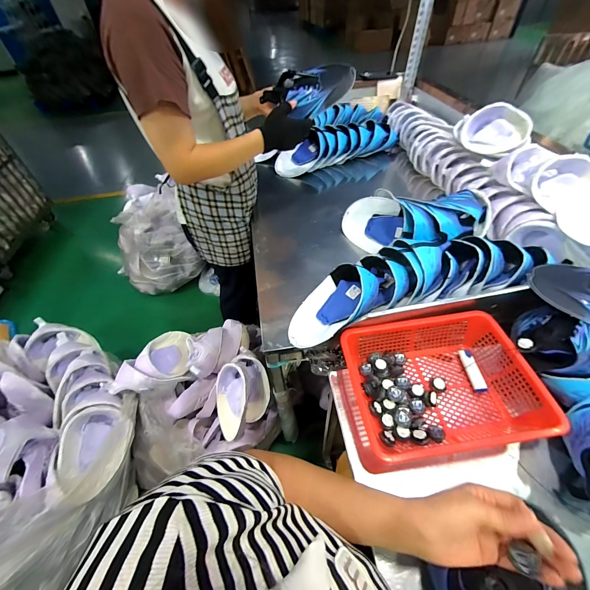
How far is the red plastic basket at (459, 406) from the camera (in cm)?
50.1
